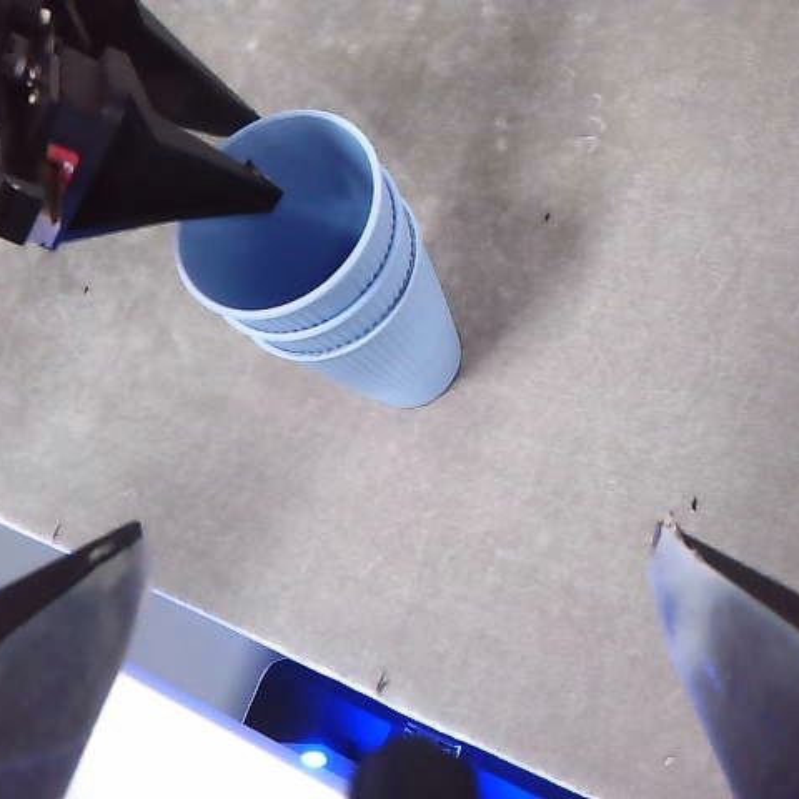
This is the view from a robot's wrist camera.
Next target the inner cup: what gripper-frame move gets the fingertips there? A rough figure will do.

0.06 metres to the left / 0.01 metres up / 0.18 metres forward.

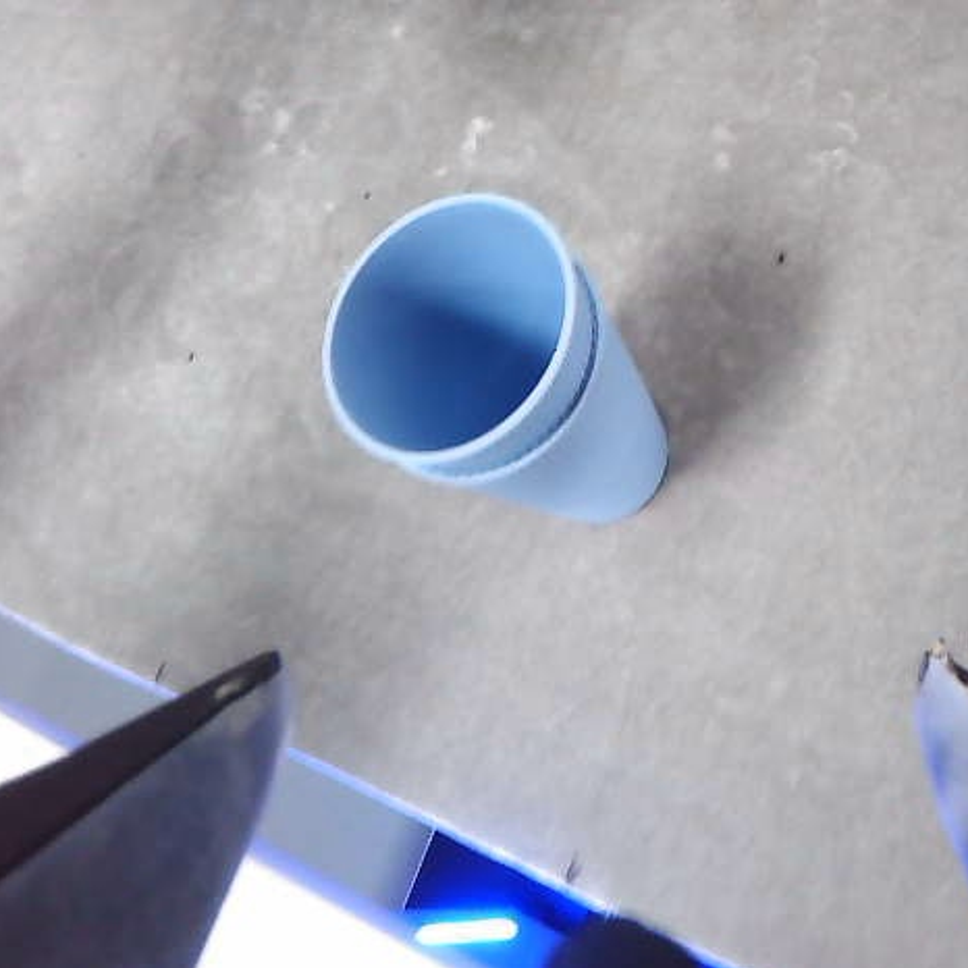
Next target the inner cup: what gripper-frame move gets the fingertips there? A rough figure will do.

0.05 metres to the left / 0.01 metres up / 0.20 metres forward.

